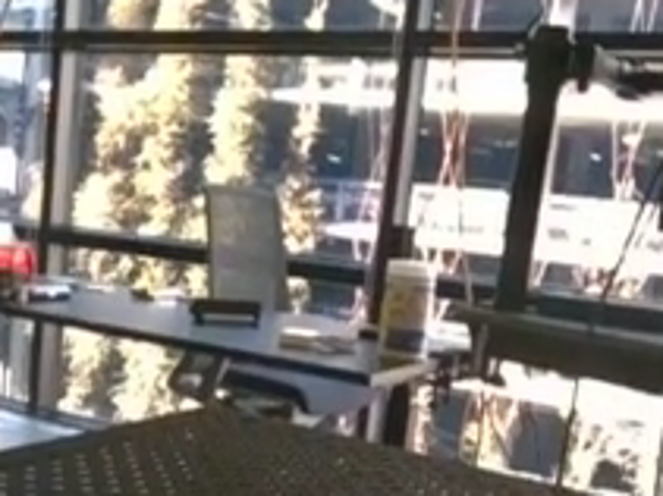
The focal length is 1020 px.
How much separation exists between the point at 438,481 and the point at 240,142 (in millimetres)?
3317

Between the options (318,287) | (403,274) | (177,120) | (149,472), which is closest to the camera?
(149,472)

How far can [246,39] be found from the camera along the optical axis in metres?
3.712

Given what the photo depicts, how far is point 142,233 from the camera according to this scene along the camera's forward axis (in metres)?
3.895

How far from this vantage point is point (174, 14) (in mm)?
3856

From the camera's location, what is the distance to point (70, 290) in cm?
275.2

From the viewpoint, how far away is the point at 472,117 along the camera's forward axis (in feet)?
11.052

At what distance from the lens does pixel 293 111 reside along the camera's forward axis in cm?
364.0

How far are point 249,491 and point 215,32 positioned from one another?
137.46 inches

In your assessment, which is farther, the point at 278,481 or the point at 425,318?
the point at 425,318

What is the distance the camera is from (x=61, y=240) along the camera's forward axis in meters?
4.055

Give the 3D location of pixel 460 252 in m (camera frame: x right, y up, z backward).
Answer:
(0.404, -0.024, -3.378)

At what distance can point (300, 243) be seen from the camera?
360.5cm

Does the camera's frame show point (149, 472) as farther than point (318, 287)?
No

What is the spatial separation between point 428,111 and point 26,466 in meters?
3.101

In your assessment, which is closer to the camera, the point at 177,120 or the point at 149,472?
the point at 149,472

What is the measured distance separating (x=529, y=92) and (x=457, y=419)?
4.450ft

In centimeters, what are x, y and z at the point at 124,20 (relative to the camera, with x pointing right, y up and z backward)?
(-80.4, 86.2, -395.5)

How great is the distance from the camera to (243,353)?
85.31 inches

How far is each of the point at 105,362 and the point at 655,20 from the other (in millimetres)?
2160

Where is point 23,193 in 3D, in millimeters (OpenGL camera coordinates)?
(-1268, 224, -4119)

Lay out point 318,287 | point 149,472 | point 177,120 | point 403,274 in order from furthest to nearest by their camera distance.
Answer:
1. point 177,120
2. point 318,287
3. point 403,274
4. point 149,472

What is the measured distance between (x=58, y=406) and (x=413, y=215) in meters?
1.570
